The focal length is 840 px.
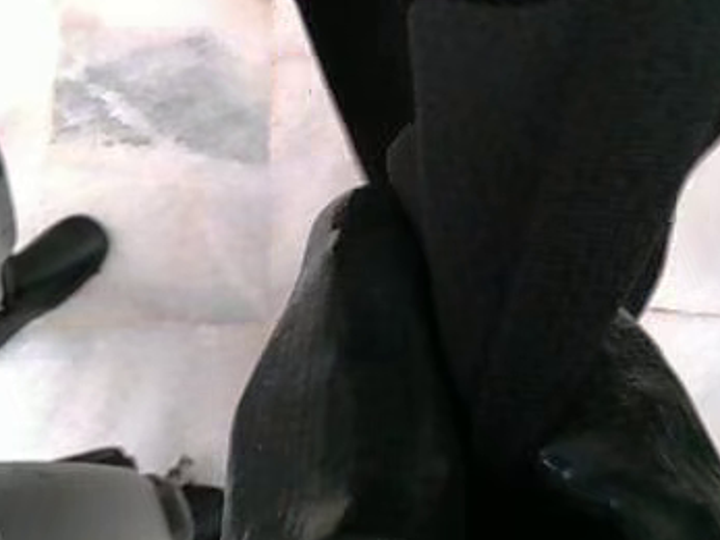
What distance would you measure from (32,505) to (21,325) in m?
0.51

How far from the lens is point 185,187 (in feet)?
2.95

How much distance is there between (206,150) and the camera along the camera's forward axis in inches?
35.80

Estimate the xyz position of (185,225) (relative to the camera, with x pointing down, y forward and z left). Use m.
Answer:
(-0.048, 0.887, 0.186)

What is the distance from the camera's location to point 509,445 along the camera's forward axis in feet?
0.20

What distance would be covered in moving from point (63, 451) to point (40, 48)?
0.45m

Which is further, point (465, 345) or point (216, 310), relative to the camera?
point (216, 310)

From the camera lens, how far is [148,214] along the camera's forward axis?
0.89 metres

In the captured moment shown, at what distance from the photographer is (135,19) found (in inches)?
37.52

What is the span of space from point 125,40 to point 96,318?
0.33 metres

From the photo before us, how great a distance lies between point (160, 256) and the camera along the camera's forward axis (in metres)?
0.87

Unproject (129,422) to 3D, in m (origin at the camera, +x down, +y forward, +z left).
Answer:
(0.149, 0.824, 0.227)

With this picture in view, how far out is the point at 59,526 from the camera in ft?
1.26

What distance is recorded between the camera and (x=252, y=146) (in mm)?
911

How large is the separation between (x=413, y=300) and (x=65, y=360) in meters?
0.84

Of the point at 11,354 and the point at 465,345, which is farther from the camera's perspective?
the point at 11,354

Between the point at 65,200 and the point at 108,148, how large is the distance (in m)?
0.07

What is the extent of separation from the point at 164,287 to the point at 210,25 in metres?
0.31

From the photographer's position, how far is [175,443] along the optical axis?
2.689 ft

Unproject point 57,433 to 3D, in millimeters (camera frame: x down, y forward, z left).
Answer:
(159, 819, 298)
